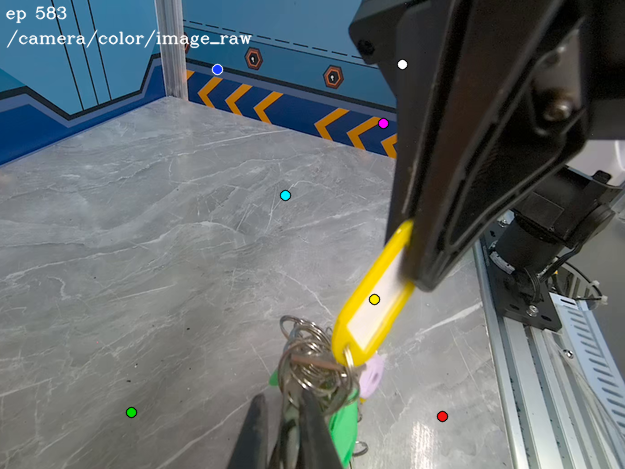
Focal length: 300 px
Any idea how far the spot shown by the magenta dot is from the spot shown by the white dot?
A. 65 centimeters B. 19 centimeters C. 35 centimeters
A. 65 centimeters
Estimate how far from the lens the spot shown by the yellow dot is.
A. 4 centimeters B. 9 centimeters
B. 9 centimeters
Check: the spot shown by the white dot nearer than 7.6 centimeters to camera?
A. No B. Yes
A. No
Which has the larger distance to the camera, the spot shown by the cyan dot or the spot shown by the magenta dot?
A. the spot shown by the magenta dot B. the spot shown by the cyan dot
A. the spot shown by the magenta dot
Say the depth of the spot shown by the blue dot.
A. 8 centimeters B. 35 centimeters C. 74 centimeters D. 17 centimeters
C. 74 centimeters
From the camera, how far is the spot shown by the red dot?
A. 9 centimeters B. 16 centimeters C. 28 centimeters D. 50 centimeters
C. 28 centimeters
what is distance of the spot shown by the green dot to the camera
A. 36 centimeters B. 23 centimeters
B. 23 centimeters
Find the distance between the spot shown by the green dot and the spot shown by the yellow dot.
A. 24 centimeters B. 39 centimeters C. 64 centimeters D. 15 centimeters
A. 24 centimeters
